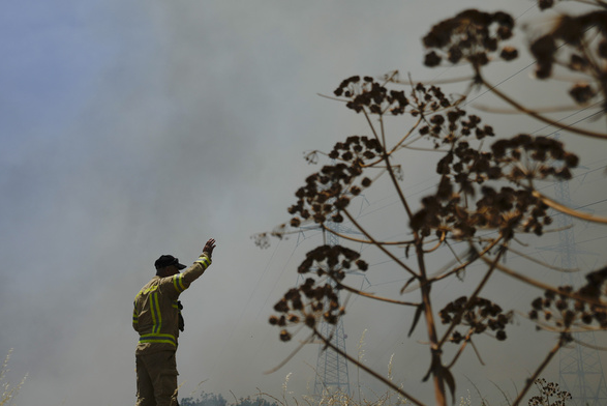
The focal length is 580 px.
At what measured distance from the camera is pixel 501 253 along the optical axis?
7.51ft

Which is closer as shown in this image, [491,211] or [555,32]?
[555,32]

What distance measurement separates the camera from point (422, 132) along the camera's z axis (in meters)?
3.05

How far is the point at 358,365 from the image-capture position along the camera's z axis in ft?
7.85

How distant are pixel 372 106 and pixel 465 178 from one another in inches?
31.3

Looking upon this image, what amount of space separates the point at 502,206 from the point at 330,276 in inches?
42.7

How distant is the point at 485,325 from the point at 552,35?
5.54 feet

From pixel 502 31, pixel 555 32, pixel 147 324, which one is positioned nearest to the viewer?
pixel 555 32

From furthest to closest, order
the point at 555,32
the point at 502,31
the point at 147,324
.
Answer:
the point at 147,324 > the point at 502,31 > the point at 555,32

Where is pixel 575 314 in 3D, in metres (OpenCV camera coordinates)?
(1.06, 0.43, 2.31)

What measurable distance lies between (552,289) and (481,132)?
1.36 meters

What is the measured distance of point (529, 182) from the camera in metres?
2.02

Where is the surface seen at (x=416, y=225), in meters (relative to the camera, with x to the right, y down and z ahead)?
(0.42, 0.08, 2.16)

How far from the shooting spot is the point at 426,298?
2490mm

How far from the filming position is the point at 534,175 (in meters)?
2.05

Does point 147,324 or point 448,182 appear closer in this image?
point 448,182

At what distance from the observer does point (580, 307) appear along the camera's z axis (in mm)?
2292

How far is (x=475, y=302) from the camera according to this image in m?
2.75

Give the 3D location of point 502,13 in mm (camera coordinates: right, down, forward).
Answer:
(703, -669, 2001)

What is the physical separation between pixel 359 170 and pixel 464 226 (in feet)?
3.34

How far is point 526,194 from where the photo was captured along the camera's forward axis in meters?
2.10

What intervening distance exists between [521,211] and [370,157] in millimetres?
1194
